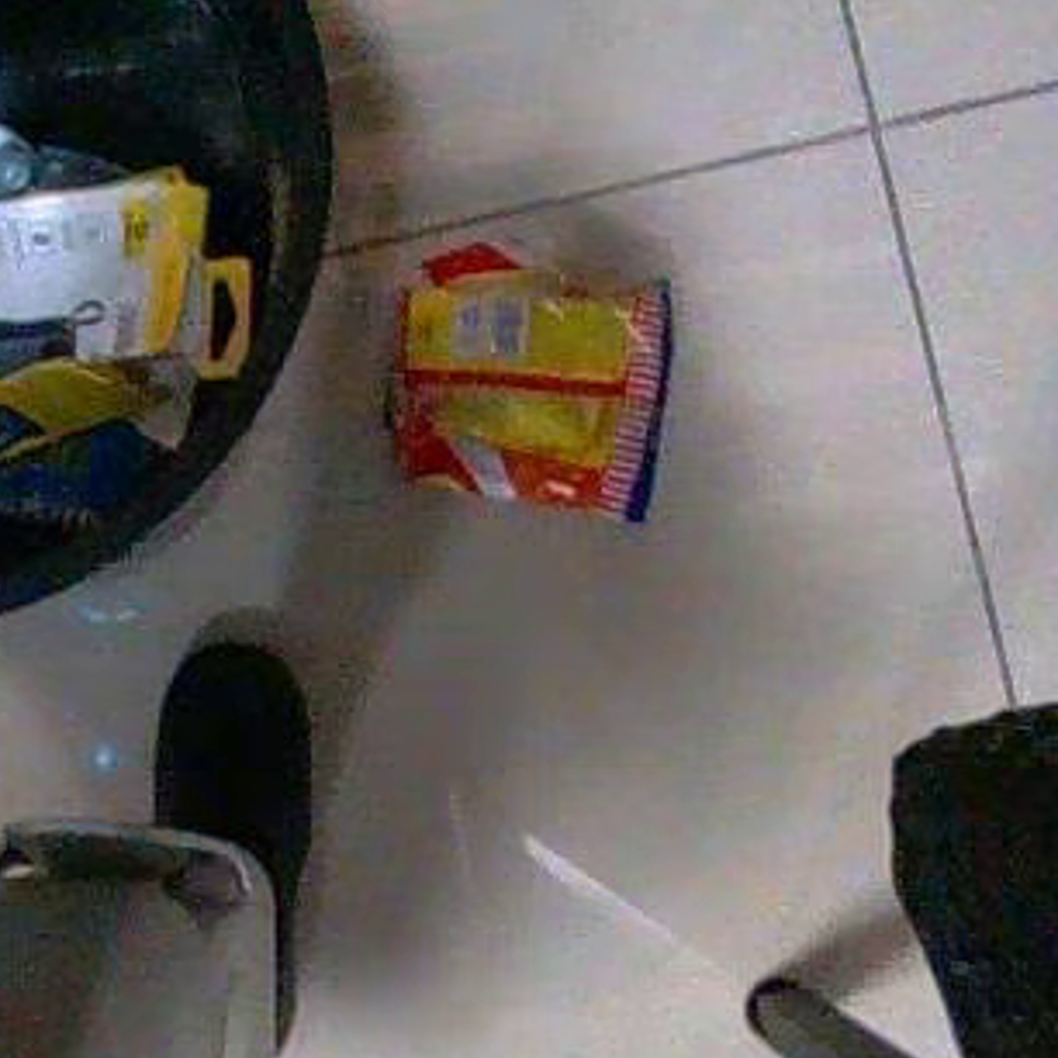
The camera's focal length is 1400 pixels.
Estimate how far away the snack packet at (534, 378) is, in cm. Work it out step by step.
True size: about 11.2 cm
Endpoints: (398, 357), (664, 399)
Size in pixels = sqrt((664 - 398)^2 + (399 - 357)^2) = 269 px
Depth = focal length * true size / size in pixels = 1400 * 11.2 / 269 = 58.3 cm
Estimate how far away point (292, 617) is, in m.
0.603
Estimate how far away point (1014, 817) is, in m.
0.087
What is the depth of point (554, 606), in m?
0.606
